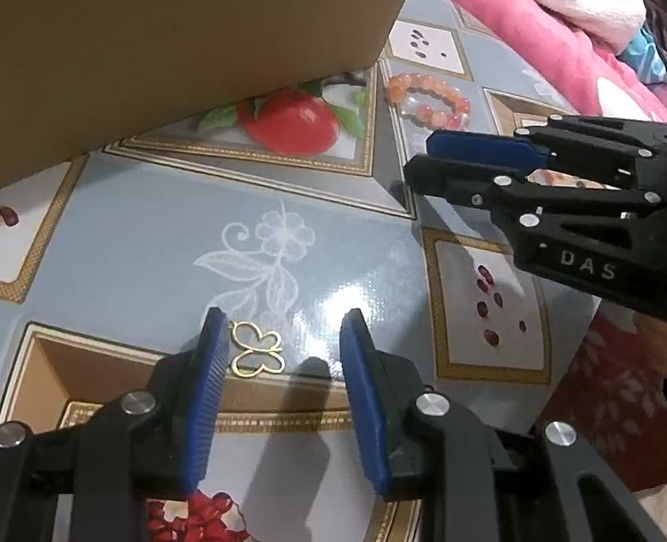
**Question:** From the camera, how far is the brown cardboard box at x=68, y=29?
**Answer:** 0.091m.

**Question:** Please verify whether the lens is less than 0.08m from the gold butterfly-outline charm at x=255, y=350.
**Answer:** Nope.

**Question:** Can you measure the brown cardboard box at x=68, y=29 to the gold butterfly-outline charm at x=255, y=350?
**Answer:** 0.112m.

